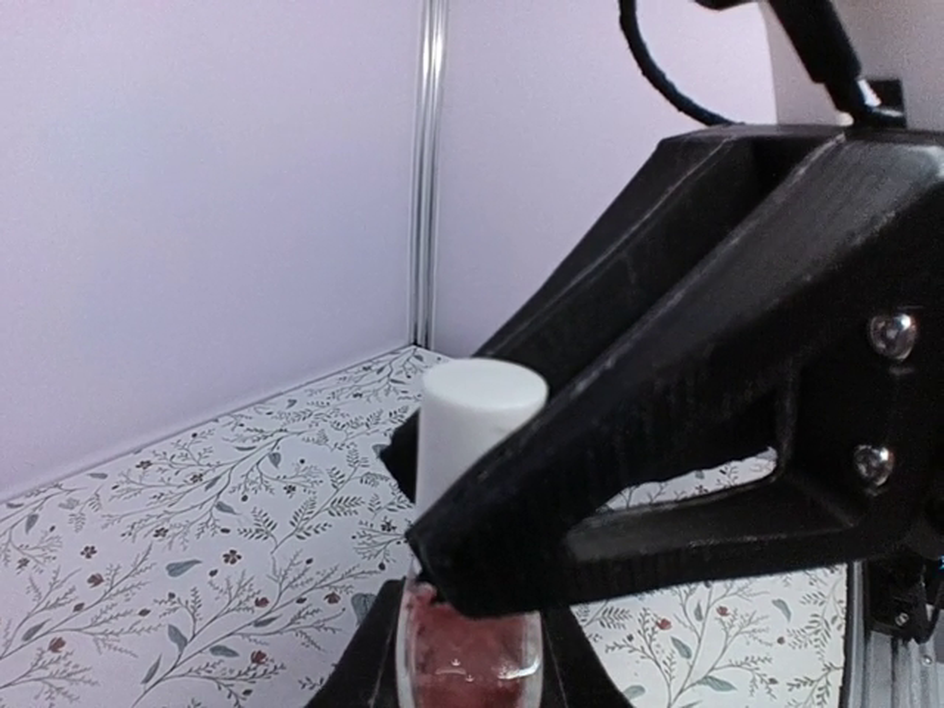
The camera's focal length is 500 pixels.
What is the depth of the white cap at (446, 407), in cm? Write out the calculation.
Physical span ≈ 1.2 cm
Edges: (422, 379), (485, 452)
Span in pixels = √((485 − 422)² + (452 − 379)²) = 96 px
Distance from the camera = focal length × physical span ÷ span in pixels = 500 × 1.2 ÷ 96 = 6.2 cm
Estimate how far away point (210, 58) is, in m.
0.47
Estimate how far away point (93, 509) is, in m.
0.39
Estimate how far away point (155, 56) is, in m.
0.42
